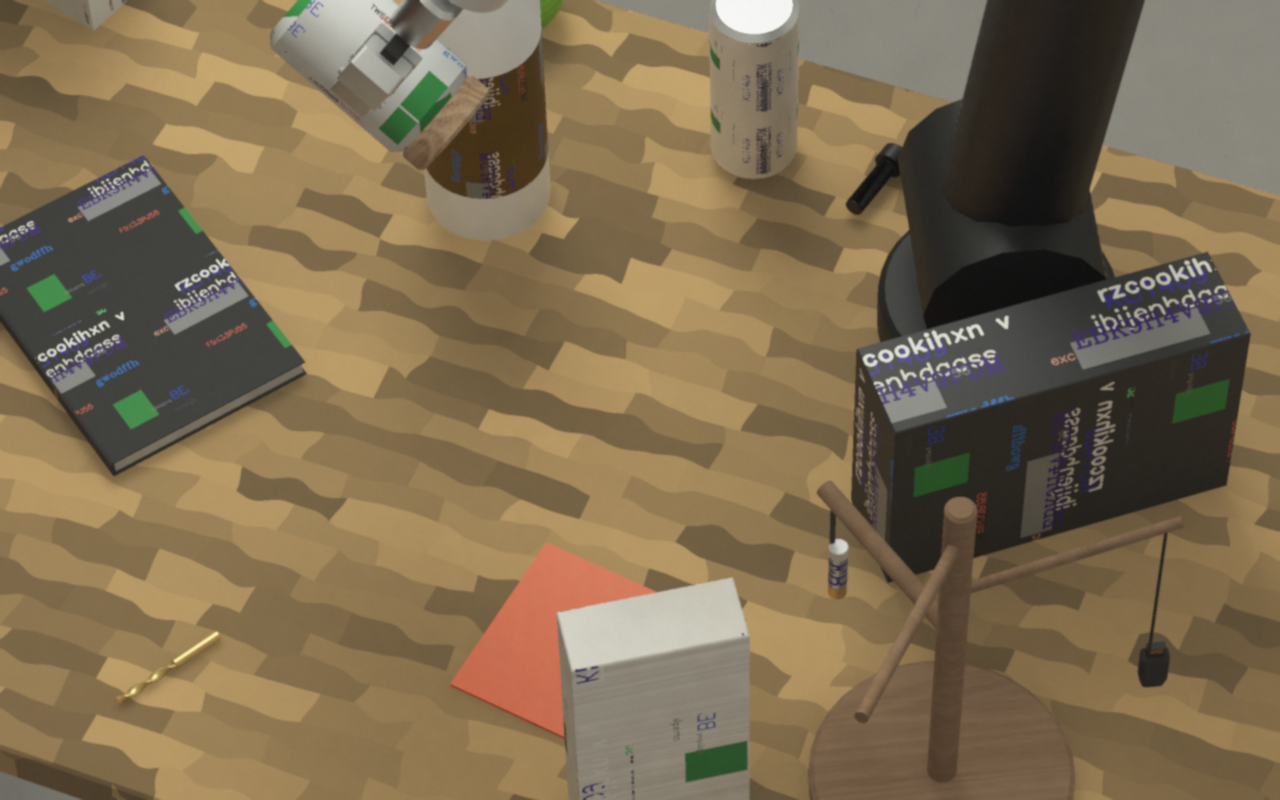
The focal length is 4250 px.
Query: Depth estimate for the jar seen at [416, 100], please. (in meters)
Result: 2.27
Query: How much distance lies between the plug seen at [1153, 665] and the jar seen at [416, 100], point to point, in meters?
Result: 0.49
Query: Can you tell if the plug seen at [1153, 665] is more than 1 m away from the camera?
Result: yep
Query: Depth of the can seen at [754, 85] from the viewer, in meters?
Result: 2.53
Query: What's the distance to the box seen at [1051, 411] from the camera position, in meters?
Result: 2.34
Query: How far is point [400, 470] from where the picture was taken, in meters?
Result: 2.48
Query: Could you tell me how far apart the box seen at [1051, 411] and the can seen at [754, 85] really are, in meters?
Result: 0.31
